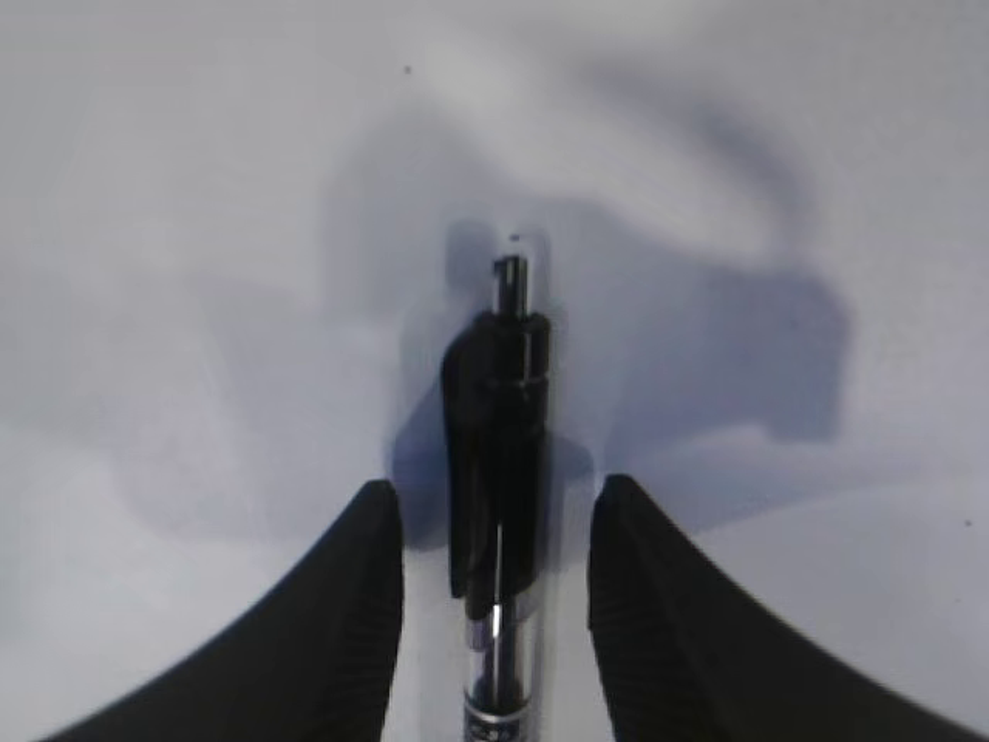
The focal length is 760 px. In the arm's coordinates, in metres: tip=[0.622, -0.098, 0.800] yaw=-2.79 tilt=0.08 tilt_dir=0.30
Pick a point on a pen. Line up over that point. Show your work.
Pen: pixel (496, 367)
Spot straight below the gripper: (489, 500)
Offset right in the picture ≈ 0.001 m
Offset up in the picture ≈ 0.025 m
Picture right, in the arm's axes = (cos(yaw), sin(yaw)) = (cos(-2.79), sin(-2.79)) = (-0.939, -0.344)
Picture up, in the arm's axes = (-sin(yaw), cos(yaw)) = (0.344, -0.939)
Move = offset right × picture right + offset up × picture up = 0.001 × (-0.939, -0.344) + 0.025 × (0.344, -0.939) = (0.008, -0.024) m
Goal = tip + move = (0.622, -0.098) + (0.008, -0.024) = (0.630, -0.122) m
Distance to move = √(0.008² + (-0.024)²) = 0.025 m
Already lined up (within 0.02 m)? 0.025 ≥ 0.02, so no
